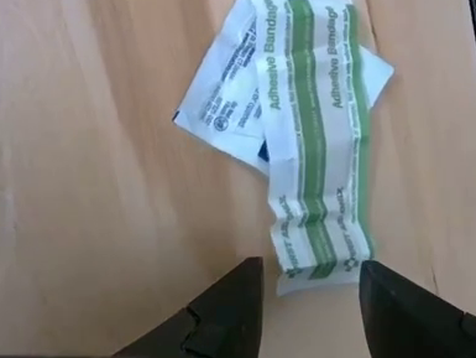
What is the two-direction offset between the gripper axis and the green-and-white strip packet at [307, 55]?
Left 0.2 cm and up 5.9 cm.
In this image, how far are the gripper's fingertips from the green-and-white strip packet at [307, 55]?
6.4 cm.
